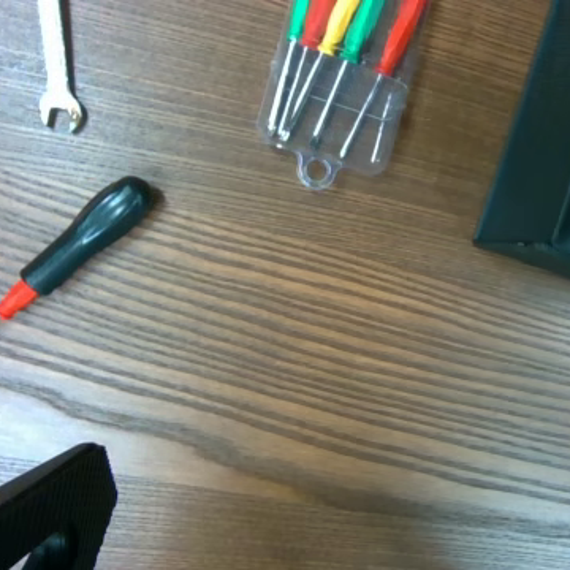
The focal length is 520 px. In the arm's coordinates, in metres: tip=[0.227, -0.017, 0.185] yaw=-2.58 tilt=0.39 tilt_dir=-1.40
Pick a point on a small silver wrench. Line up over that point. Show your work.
Small silver wrench: pixel (59, 100)
Where the gripper would land: (300, 313)
Gap right in the image ≈ -0.121 m
Gap up in the image ≈ 0.110 m
Image right, in the arm's axes = (cos(yaw), sin(yaw)) = (cos(-2.58), sin(-2.58)) = (-0.846, -0.533)
Image up, in the arm's axes = (-sin(yaw), cos(yaw)) = (0.533, -0.846)
Move = gap right × image right + gap up × image up = -0.121 × (-0.846, -0.533) + 0.110 × (0.533, -0.846) = (0.161, -0.029) m
Goal = tip + move = (0.227, -0.017) + (0.161, -0.029) = (0.388, -0.046) m
Distance to move = √(0.161² + (-0.029)²) = 0.164 m
Lined up already (within 0.02 m)? 0.164 ≥ 0.02, so no
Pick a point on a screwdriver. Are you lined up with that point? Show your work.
Screwdriver: pixel (114, 211)
Where the gripper would land: (300, 313)
Gap right in the image ≈ -0.092 m
Gap up in the image ≈ 0.054 m
Image right, in the arm's axes = (cos(yaw), sin(yaw)) = (cos(-2.58), sin(-2.58)) = (-0.846, -0.533)
Image up, in the arm's axes = (-sin(yaw), cos(yaw)) = (0.533, -0.846)
Move = gap right × image right + gap up × image up = -0.092 × (-0.846, -0.533) + 0.054 × (0.533, -0.846) = (0.107, 0.003) m
Goal = tip + move = (0.227, -0.017) + (0.107, 0.003) = (0.334, -0.014) m
Distance to move = √(0.107² + 0.003²) = 0.107 m
Lined up (within 0.02 m)? 0.107 ≥ 0.02, so no
